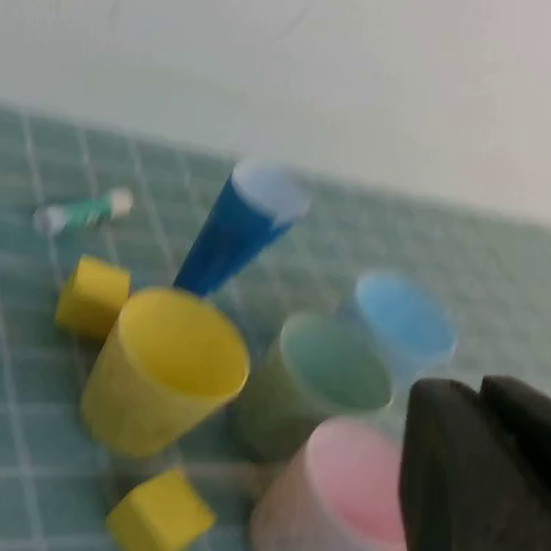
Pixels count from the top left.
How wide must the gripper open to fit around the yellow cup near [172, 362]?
6.8 cm
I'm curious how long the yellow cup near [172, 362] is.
9.6 cm
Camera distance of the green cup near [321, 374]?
53.5 cm
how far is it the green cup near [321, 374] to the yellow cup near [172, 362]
10.4 cm
